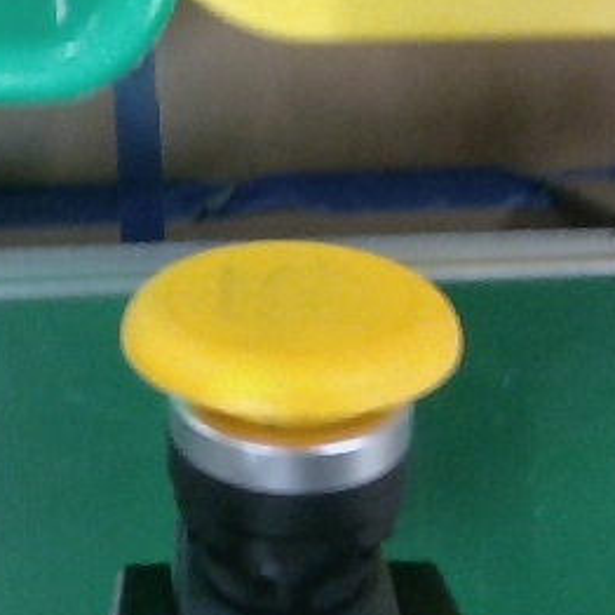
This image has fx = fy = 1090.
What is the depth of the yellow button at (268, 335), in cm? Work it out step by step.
Actual size ~ 4.1 cm
Endpoints: (123, 335), (461, 335)
Size in the image = 461 - 123 = 338 px
Distance = focal length * actual size / size in the image = 1090 * 4.1 / 338 = 13.2 cm
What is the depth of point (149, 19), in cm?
20.6
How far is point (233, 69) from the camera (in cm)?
24.1
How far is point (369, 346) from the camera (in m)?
0.126
